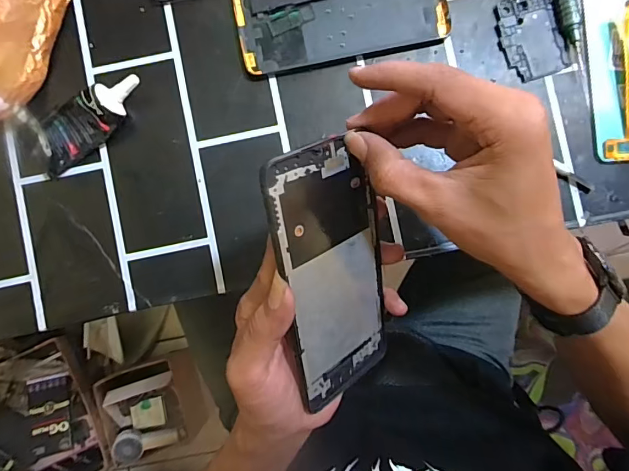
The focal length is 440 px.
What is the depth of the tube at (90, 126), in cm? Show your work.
Endpoints: (48, 150), (139, 81)
Physical size ≈ 8.7 cm
Size in pixels = √((139 − 48)² + (150 − 81)²) = 114 px
Distance = focal length × physical size ÷ size in pixels = 440 × 8.7 ÷ 114 = 33.6 cm
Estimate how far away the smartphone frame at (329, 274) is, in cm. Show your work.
Endpoints: (308, 144), (354, 381)
Physical size ≈ 14.0 cm
Size in pixels = √((354 − 308)² + (381 − 144)²) = 241 px
Distance = focal length × physical size ÷ size in pixels = 440 × 14.0 ÷ 241 = 25.6 cm
